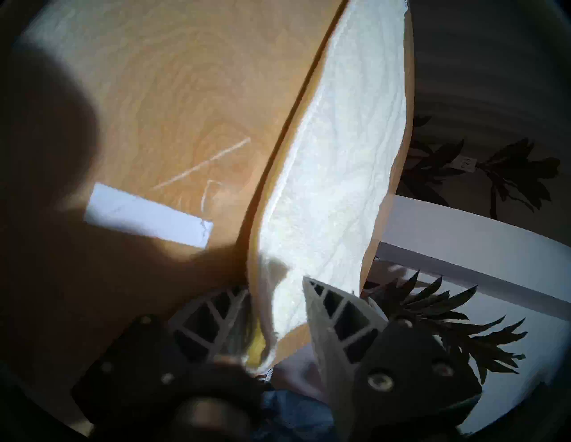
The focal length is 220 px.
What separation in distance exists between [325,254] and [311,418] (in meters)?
0.882

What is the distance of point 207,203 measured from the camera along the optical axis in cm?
8.1

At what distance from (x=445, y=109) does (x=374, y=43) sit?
127.6cm

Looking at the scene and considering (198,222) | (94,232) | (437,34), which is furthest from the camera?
(437,34)

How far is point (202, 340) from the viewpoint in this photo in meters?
0.067

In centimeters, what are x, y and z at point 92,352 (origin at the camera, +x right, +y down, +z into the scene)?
(-6.1, 4.3, 5.5)

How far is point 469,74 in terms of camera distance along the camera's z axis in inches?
29.97

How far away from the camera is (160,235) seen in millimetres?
68

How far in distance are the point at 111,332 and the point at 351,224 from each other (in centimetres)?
19.6

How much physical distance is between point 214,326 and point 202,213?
0.143ft

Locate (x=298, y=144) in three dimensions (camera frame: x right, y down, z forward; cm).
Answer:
(0.8, -3.6, 10.3)

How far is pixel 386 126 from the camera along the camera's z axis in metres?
0.243

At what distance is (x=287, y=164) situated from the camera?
100 mm

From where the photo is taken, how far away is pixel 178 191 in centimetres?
7.0

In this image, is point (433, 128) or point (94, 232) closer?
point (94, 232)

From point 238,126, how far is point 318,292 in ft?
0.272

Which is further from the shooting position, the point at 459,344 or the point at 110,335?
the point at 459,344

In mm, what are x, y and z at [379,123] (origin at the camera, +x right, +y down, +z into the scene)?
(101, -99, 213)

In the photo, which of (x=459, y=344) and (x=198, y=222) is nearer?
(x=198, y=222)

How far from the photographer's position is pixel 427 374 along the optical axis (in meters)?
0.050

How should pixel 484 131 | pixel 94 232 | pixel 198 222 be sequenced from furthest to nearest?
pixel 484 131 → pixel 198 222 → pixel 94 232

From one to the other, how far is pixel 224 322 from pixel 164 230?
0.040 meters

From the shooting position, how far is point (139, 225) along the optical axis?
0.203 ft
